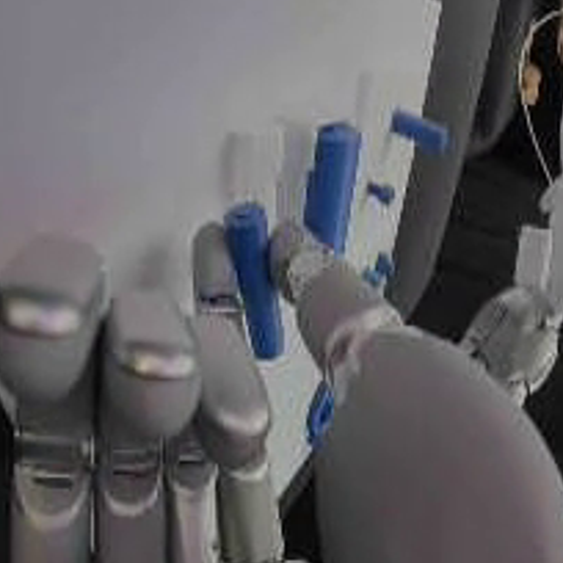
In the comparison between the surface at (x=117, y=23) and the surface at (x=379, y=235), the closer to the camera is the surface at (x=117, y=23).
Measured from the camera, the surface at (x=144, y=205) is 0.130 metres away.
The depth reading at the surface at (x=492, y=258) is 1.616 metres.
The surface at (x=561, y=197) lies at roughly 0.331 metres from the camera.
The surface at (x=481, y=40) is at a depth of 0.509 metres.
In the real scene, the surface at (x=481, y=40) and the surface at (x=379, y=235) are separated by 0.391 metres, point to point.
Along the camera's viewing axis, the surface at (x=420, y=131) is 0.257 metres out.
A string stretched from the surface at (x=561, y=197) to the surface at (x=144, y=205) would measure 0.405 metres.
